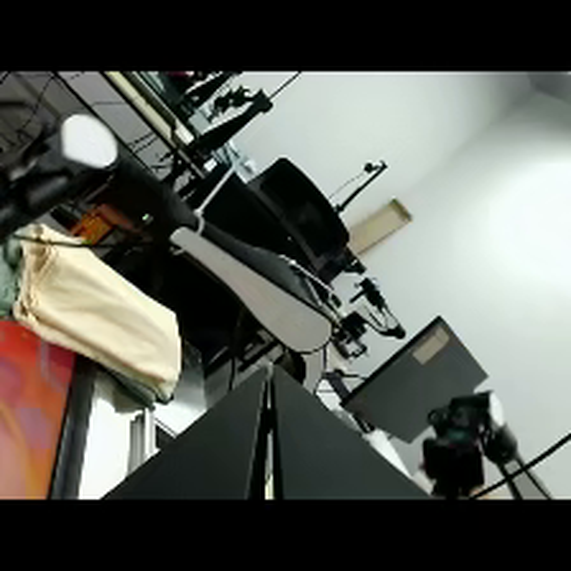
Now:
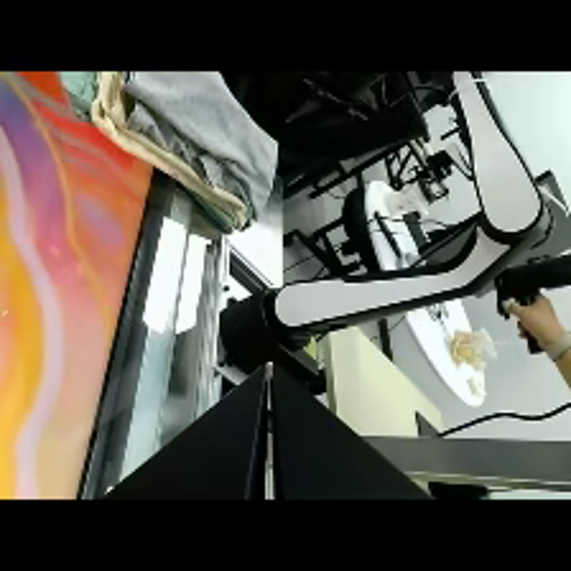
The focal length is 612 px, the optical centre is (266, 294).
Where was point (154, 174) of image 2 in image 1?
[76, 360]
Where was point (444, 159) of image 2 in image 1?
[357, 319]
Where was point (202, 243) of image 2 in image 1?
[127, 420]
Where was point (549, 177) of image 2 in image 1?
[440, 322]
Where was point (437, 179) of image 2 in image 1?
[353, 338]
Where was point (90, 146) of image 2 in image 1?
[13, 341]
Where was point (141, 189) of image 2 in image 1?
[64, 375]
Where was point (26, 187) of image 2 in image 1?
out of view
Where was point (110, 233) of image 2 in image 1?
[36, 418]
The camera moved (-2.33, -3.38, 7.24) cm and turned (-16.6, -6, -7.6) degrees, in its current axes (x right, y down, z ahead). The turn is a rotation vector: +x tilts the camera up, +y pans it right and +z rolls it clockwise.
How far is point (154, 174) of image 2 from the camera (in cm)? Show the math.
Match in image 1: (76, 360)
Lens distortion: small
Without the rotation = (76, 360) rotated by (16.6, 6, 7.6) degrees = (147, 161)
Parallax in y = 161 − 174 = -13 px
Pixels from centre = 161 − 294 = -133 px
Depth = (focal length × move down − pixels from centre × move ahead) ÷ parallax = (612 × (-3.38) − (-133) × 7.24) ÷ (-13) = (-2068.56 − (-962.92)) ÷ (-13) = -1105.64 ÷ (-13) = 85.0 cm
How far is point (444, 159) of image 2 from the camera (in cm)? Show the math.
Match in image 1: (357, 319)
Lens distortion: small
Without the rotation = (357, 319) rotated by (16.6, 6, 7.6) degrees = (435, 155)
Parallax in x = 435 − 444 = -9 px, too small to triangulate
Depth ≈ 281.0 cm
